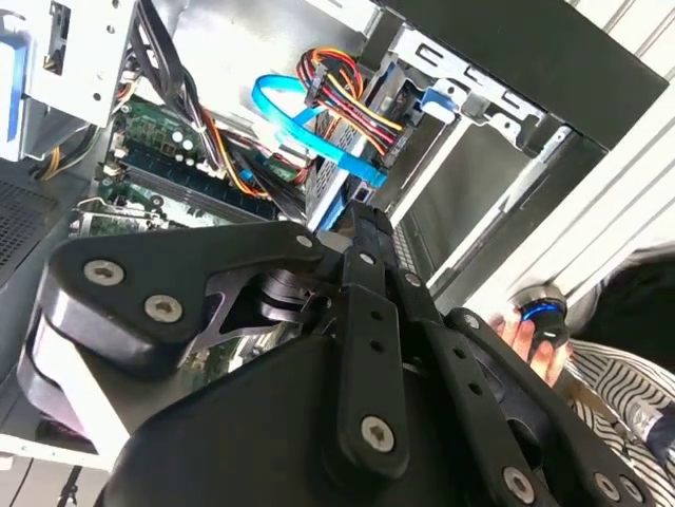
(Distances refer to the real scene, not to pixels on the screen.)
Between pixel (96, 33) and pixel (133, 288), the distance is 5.9 in.
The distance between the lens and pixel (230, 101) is 13.7 in.
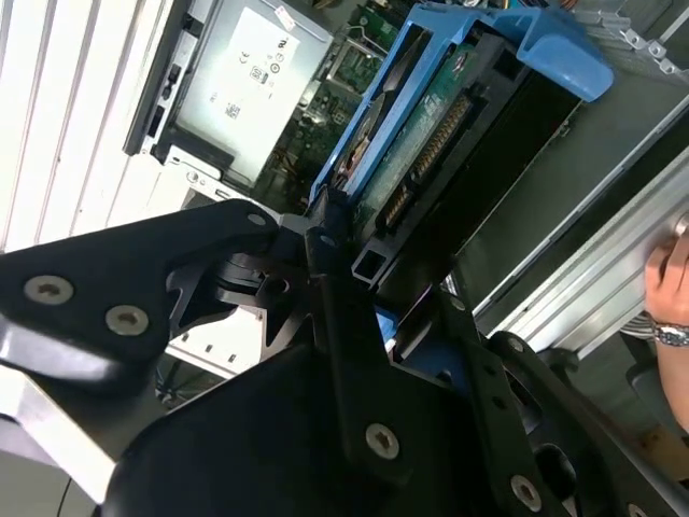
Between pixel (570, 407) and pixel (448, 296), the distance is 1.6 in.
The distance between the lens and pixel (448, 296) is 4.9 in.
